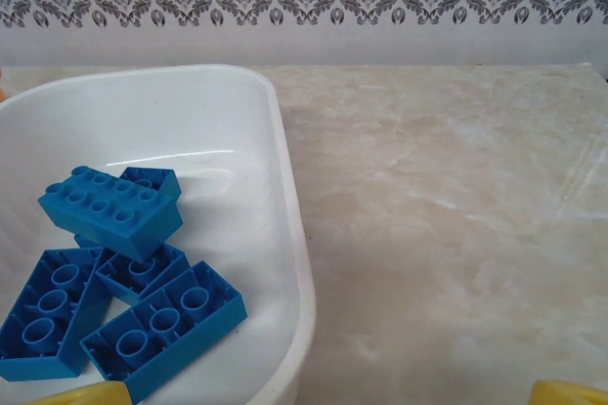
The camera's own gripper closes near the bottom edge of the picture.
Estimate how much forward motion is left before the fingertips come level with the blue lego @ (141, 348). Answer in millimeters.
74 mm.
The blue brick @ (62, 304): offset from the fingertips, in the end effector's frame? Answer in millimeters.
123 mm to the left, 31 mm down, 88 mm forward.
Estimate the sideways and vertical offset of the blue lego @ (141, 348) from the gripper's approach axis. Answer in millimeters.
84 mm to the left, 46 mm down.
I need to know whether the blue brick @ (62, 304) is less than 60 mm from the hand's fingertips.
No.
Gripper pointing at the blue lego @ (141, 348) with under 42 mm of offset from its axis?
No.
